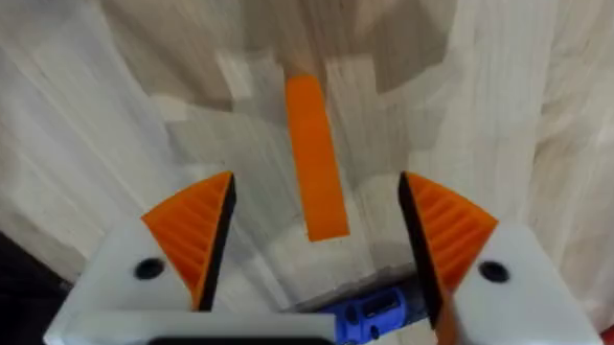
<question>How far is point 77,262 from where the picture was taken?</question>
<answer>Its depth is about 301 millimeters.</answer>
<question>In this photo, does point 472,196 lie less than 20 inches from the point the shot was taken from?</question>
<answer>Yes</answer>
